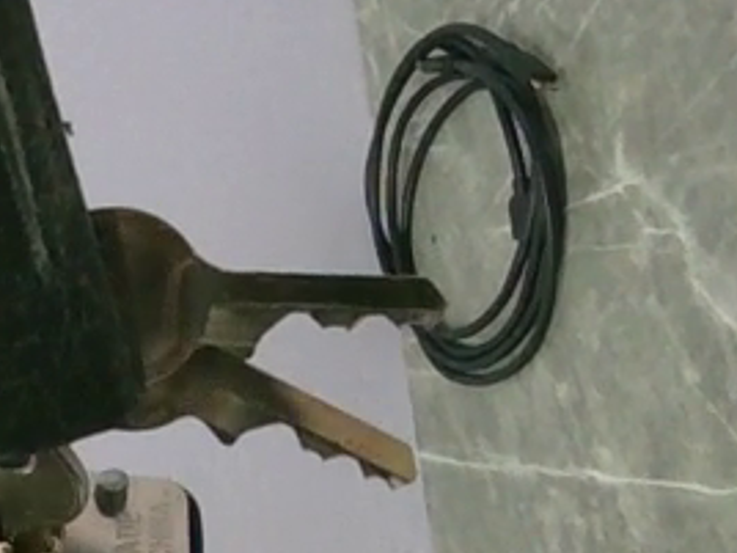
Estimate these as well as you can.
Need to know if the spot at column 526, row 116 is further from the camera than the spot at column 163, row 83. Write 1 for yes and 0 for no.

0

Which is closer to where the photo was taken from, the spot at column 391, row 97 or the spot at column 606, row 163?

spot at column 606, row 163

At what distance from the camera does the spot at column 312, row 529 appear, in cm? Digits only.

62.8

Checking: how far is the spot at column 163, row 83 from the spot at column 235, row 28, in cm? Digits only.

5.9

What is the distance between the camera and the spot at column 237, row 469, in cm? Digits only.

62.1

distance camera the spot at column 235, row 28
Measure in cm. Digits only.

71.0

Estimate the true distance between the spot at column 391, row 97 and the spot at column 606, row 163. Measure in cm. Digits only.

15.2

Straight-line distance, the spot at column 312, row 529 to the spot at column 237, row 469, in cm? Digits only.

5.1

